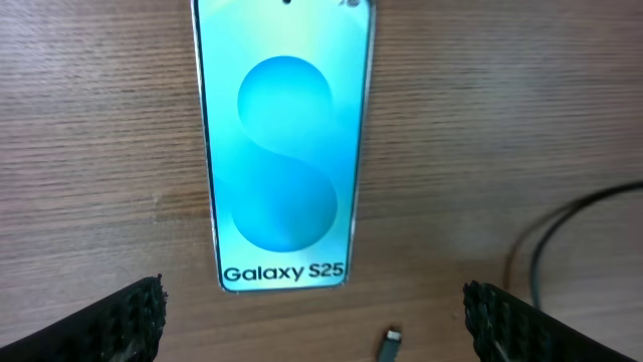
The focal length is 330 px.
* **forward gap from the fingertips along the tool axis to the phone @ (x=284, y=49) (centimeters):** 7.1
* **left-right and up-down from the tool axis to the phone (centimeters; positive means left and up):** [+1.4, +6.2]
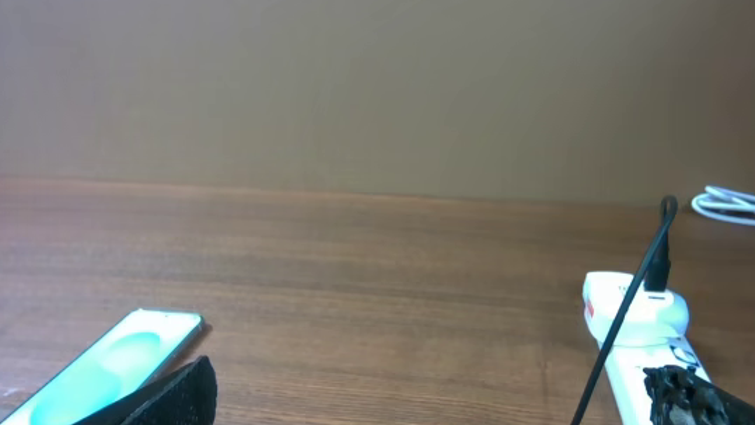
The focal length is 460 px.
* **forward gap from the fingertips along the tool axis to the phone (centimeters):** 18.8
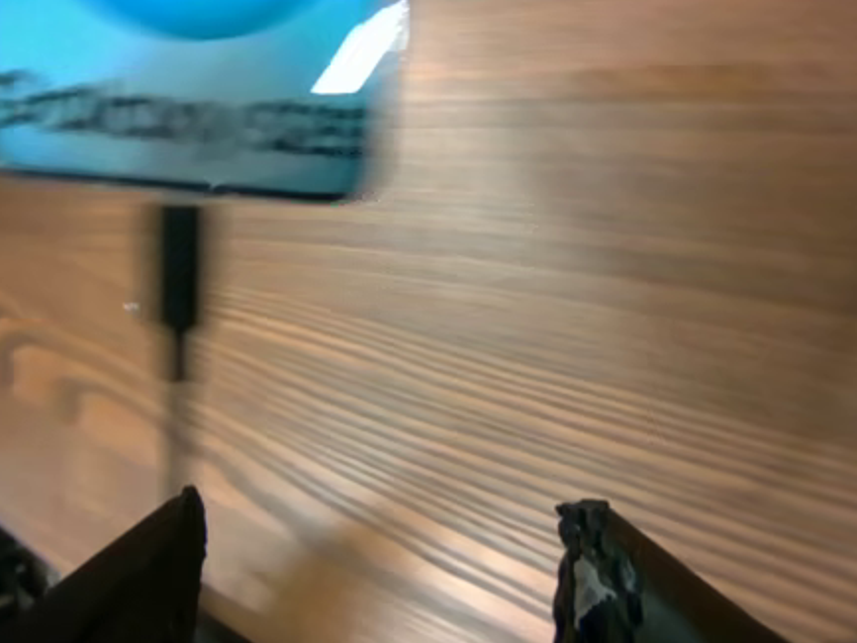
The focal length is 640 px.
* **forward gap from the fingertips along the tool axis to the phone (centimeters):** 3.9
